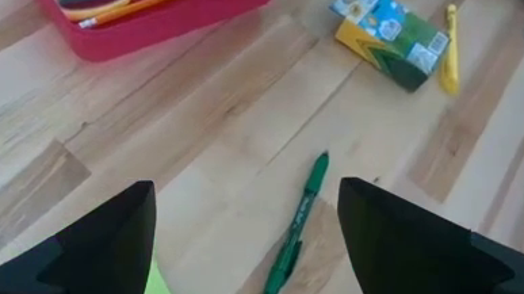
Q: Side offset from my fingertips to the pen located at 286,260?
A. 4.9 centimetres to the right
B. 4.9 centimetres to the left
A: A.
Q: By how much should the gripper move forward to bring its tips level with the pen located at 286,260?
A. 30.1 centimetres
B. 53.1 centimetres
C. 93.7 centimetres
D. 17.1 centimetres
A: D.
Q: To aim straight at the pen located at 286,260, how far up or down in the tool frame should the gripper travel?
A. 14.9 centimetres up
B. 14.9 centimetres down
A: B.
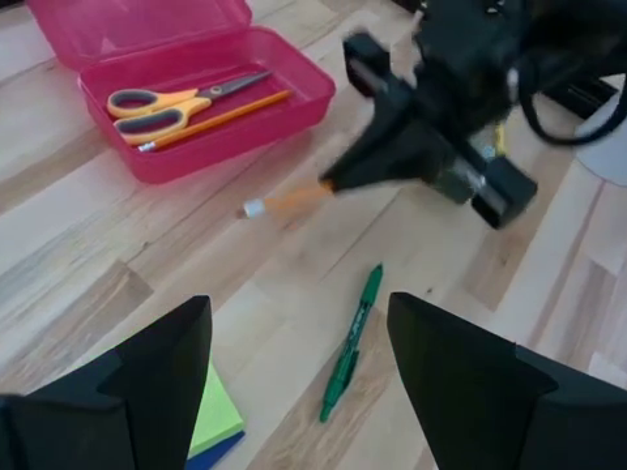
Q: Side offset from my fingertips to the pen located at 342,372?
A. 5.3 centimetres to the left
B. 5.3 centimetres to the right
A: B.
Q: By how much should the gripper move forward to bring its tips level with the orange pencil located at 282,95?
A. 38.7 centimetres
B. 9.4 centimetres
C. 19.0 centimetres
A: A.
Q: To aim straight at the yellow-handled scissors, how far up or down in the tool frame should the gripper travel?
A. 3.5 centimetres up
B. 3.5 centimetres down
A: A.
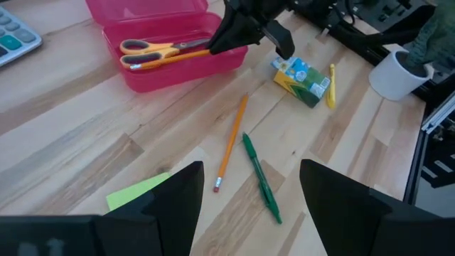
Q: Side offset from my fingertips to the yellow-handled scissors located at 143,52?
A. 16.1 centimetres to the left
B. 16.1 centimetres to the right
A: A.
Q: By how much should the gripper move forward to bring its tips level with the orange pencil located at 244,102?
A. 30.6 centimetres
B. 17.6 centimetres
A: A.
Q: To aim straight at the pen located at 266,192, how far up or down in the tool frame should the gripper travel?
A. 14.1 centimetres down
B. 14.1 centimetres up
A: A.
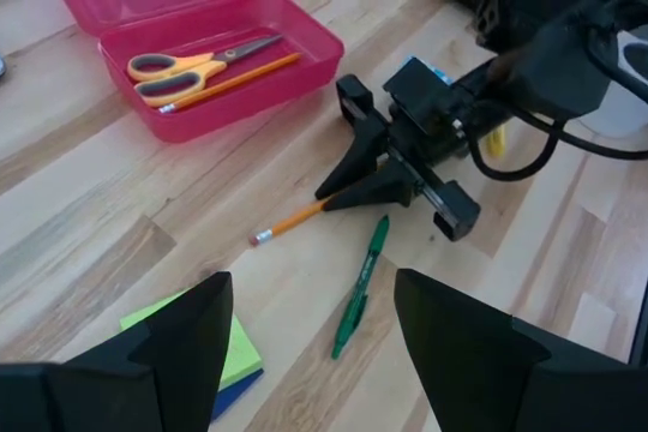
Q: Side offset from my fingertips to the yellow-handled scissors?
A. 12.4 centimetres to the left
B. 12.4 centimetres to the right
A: A.
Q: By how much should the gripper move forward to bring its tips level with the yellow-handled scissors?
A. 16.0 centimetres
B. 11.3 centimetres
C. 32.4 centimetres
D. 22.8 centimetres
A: C.
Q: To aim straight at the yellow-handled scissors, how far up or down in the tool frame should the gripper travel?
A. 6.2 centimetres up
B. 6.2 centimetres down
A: A.
